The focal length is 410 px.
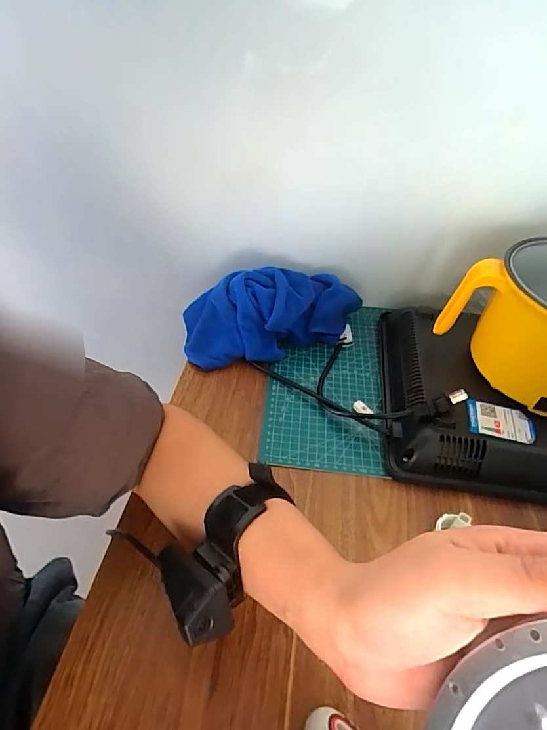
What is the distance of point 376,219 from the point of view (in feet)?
1.536

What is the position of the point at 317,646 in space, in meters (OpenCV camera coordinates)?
(0.023, 0.148, 0.216)

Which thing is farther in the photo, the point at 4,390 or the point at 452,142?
the point at 452,142

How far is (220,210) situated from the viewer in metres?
0.571

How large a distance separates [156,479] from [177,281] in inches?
18.56

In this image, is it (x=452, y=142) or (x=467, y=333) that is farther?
(x=467, y=333)

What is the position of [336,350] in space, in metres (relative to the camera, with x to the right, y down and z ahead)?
(0.087, -0.020, 0.570)

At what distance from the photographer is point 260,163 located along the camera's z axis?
16.63 inches

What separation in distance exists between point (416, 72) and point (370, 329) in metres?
0.426

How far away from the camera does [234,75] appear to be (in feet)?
0.965

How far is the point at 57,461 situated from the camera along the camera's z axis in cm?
27.4

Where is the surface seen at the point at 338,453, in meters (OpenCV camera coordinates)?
(0.072, 0.098, 0.459)

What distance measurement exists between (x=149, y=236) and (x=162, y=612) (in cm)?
53.5

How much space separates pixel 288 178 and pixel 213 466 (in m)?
0.302

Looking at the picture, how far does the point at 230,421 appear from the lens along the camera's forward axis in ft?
1.589

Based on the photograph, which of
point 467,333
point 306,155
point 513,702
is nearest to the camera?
point 513,702

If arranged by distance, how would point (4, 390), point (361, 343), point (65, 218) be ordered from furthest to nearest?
point (65, 218) > point (361, 343) > point (4, 390)

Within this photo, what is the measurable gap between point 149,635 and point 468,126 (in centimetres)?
46.4

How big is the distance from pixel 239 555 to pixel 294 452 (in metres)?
0.200

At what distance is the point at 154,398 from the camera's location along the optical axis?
0.351 m

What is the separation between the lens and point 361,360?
564 millimetres

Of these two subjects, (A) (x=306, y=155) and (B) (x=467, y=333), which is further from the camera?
(B) (x=467, y=333)

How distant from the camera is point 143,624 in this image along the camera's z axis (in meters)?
0.333
